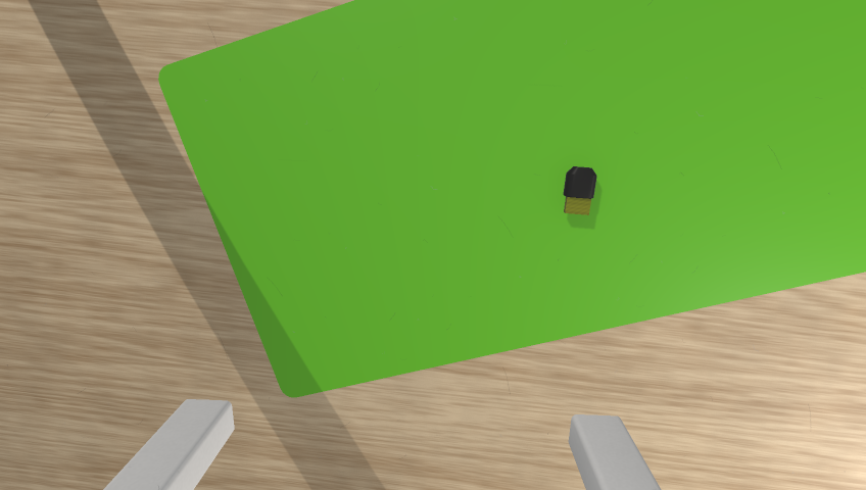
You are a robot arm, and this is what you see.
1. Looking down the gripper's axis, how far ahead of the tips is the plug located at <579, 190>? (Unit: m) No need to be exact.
Roughly 0.29 m ahead of the tips.
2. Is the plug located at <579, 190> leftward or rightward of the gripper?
Hmm, right.
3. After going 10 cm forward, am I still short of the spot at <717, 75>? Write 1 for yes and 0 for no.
1
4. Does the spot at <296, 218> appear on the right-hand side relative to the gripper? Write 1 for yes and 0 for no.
0
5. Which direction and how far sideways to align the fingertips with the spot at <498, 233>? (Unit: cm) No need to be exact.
Estimate: 6 cm to the right.
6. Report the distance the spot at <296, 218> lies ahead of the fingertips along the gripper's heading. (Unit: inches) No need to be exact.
13 in or so.
